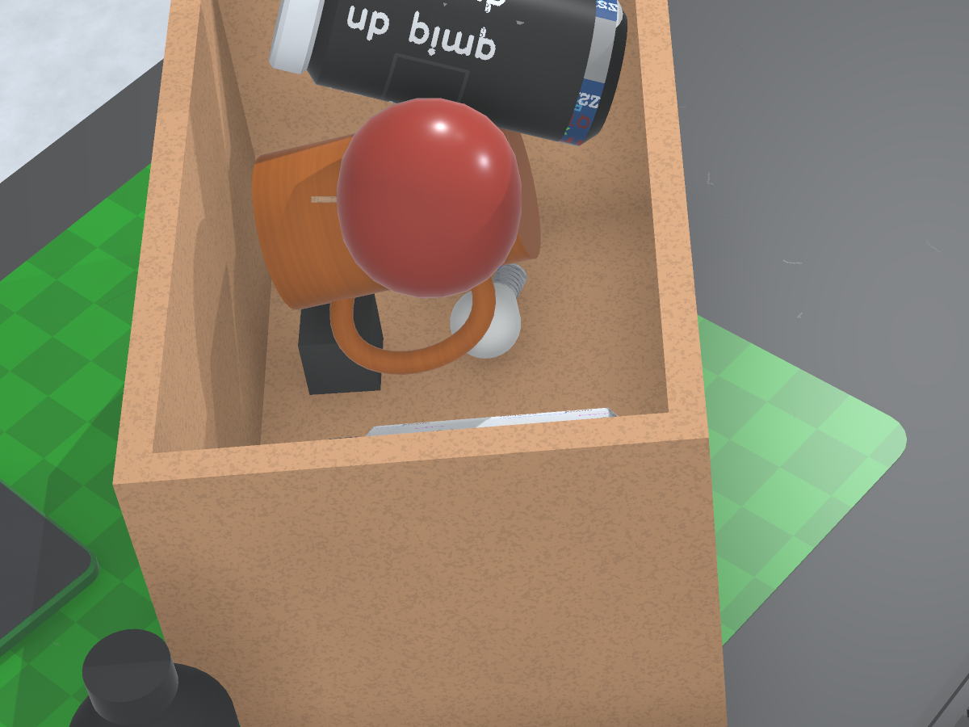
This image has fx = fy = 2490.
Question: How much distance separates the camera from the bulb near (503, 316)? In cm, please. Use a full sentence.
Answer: Relative to the camera, the bulb near (503, 316) sits at a depth of 106.7 cm.

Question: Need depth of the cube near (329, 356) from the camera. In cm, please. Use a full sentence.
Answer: The camera depth at the cube near (329, 356) is 106.5 cm.

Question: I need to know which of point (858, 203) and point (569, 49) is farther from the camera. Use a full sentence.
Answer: In this photo, of point (858, 203) and point (569, 49), the more distant one is point (858, 203).

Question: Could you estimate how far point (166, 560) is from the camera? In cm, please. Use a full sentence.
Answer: Point (166, 560) appears at a camera distance of 86.6 cm.

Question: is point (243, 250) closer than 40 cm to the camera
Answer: no

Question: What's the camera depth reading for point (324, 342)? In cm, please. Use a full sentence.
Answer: The estimated depth of point (324, 342) from the camera is 106.1 cm.

